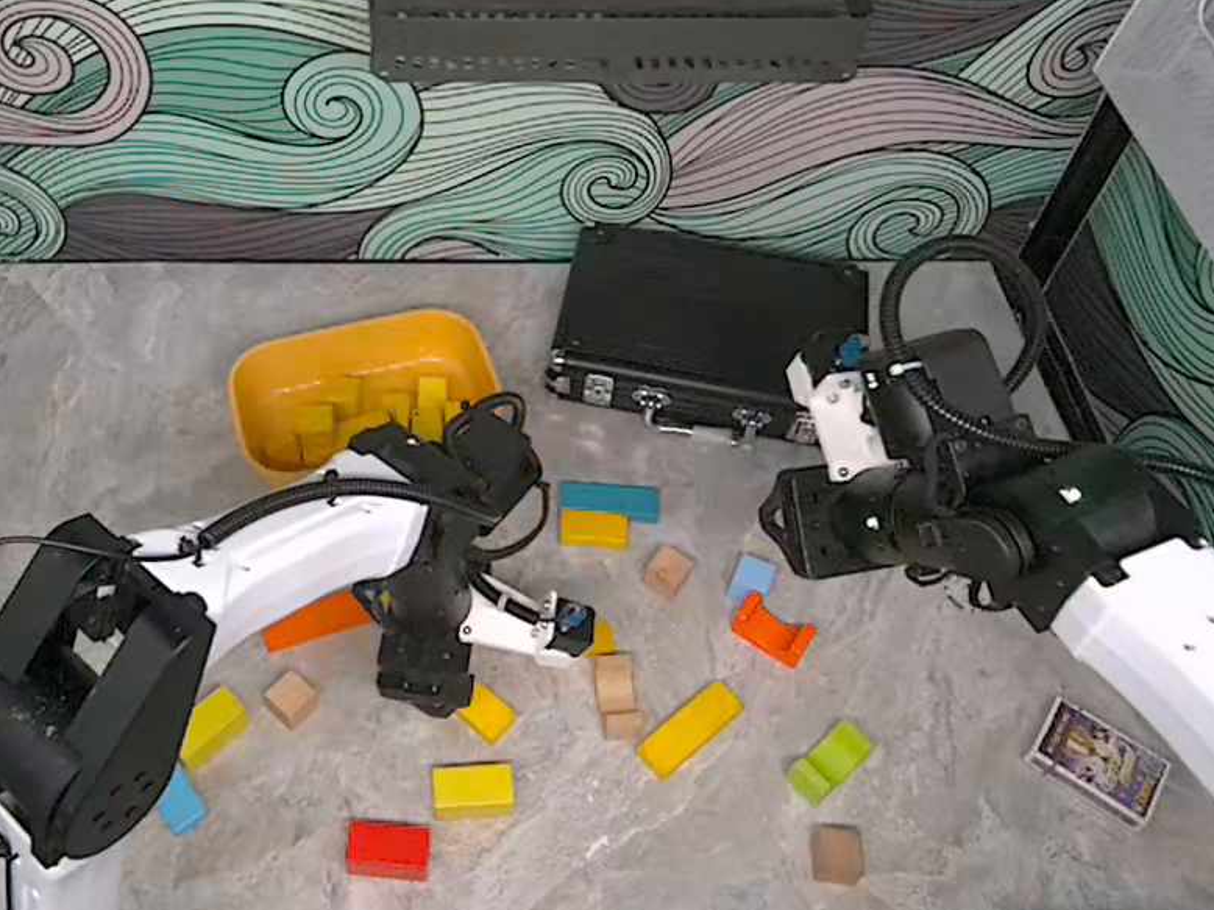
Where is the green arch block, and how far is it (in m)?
(843, 754), 0.868 m
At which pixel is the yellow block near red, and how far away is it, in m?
(479, 792), 0.846 m
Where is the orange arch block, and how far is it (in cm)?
(754, 622), 95.3 cm
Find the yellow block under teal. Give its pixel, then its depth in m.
(579, 531), 1.017 m
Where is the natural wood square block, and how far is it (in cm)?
(668, 570), 97.3 cm
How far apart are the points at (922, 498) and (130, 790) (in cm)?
42.4
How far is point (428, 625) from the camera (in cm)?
78.0
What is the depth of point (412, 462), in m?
0.670
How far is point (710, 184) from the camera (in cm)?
120.9
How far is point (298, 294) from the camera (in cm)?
121.5
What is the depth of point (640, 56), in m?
0.936
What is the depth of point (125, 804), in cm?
51.0
